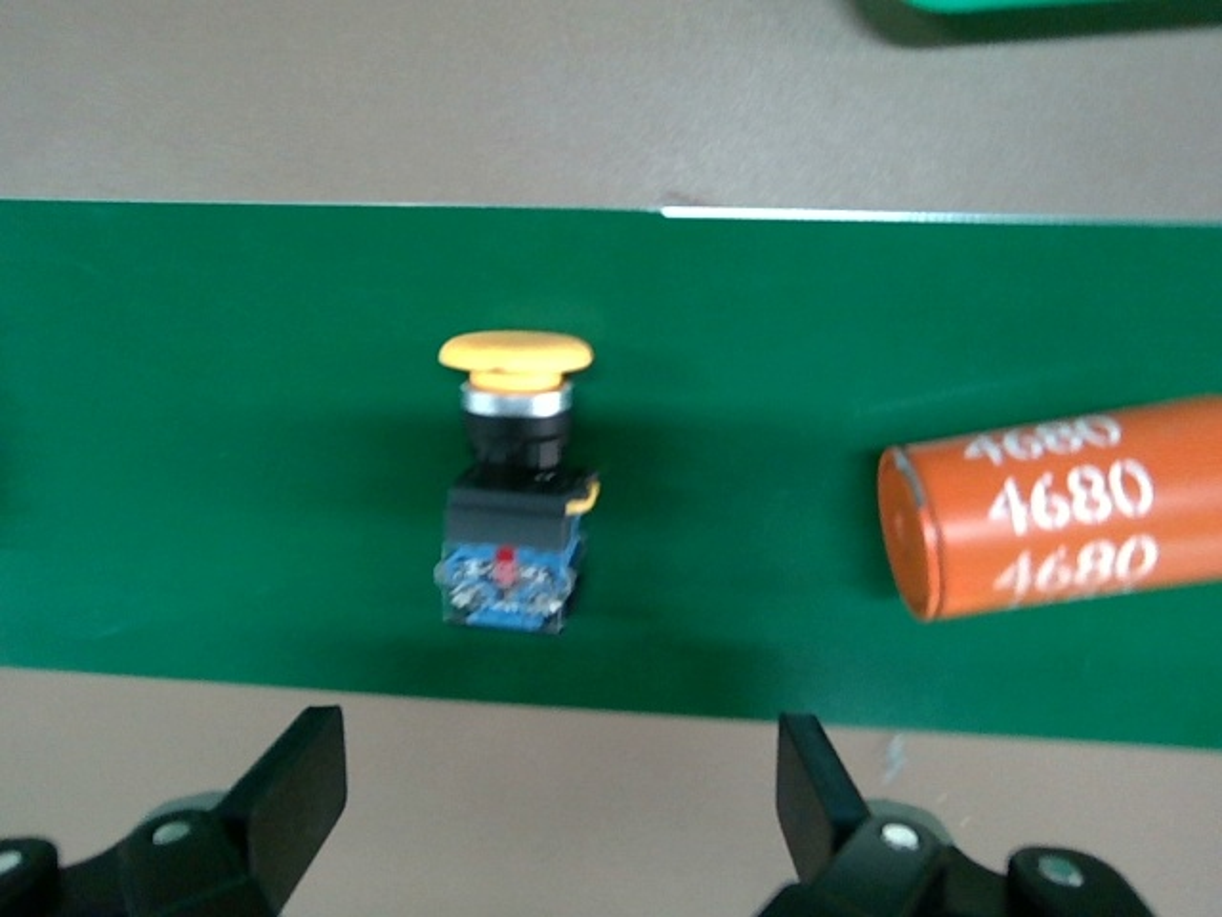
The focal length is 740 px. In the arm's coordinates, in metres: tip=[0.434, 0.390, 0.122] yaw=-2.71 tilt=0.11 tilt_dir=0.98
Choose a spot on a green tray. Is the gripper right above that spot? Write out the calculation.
Green tray: at (231, 428)
Going straight down, the gripper lands at: (597, 626)
Gap right in the image: about -0.108 m
Gap up in the image: about 0.060 m
Image right, in the arm's axes = (cos(yaw), sin(yaw)) = (cos(-2.71), sin(-2.71)) = (-0.908, -0.418)
Image up, in the arm's axes = (-sin(yaw), cos(yaw)) = (0.418, -0.908)
Move = gap right * image right + gap up * image up = -0.108 * (-0.908, -0.418) + 0.060 * (0.418, -0.908) = (0.123, -0.009) m
New position = tip + move = (0.434, 0.390) + (0.123, -0.009) = (0.557, 0.381) m
Distance to move = sqrt(0.123^2 + (-0.009)^2) = 0.123 m
Lined up (within 0.02 m)? 0.123 >= 0.02, so no
